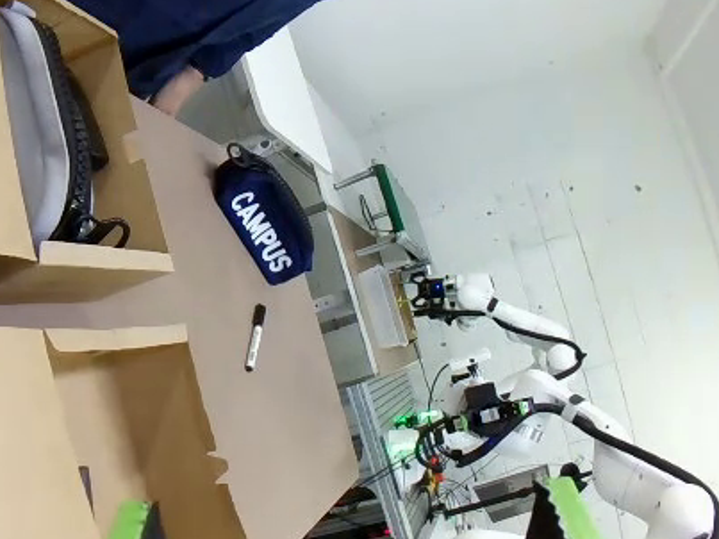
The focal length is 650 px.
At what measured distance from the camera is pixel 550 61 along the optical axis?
3608 millimetres

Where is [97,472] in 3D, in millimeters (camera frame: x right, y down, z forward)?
(-209, 159, 468)

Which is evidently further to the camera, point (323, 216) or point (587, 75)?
point (587, 75)

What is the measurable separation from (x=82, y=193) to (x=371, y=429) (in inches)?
71.66

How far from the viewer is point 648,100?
3566 millimetres

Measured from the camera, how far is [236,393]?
0.775 metres

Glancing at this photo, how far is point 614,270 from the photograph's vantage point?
3.539 metres

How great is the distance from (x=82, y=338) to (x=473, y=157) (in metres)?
3.526

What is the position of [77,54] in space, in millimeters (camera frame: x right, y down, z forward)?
(-262, -210, 554)

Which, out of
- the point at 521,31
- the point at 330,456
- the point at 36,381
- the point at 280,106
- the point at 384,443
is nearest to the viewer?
the point at 36,381

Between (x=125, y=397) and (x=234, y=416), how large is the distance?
232 mm

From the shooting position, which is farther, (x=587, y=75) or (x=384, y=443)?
(x=587, y=75)

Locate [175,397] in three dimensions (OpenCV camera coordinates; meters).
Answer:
(-0.154, 0.106, 0.521)

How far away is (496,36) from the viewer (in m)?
3.235

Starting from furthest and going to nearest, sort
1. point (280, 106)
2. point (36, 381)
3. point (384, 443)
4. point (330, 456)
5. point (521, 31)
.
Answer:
point (521, 31) > point (384, 443) > point (280, 106) > point (330, 456) > point (36, 381)

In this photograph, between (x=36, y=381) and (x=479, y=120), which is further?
(x=479, y=120)

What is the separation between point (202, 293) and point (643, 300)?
328.0cm

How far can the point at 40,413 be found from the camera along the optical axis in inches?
12.26

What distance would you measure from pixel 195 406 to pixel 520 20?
313.9 centimetres

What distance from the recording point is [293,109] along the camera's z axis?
1.616 metres

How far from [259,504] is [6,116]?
54.1cm

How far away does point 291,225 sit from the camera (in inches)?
40.01

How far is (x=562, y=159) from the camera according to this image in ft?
11.923
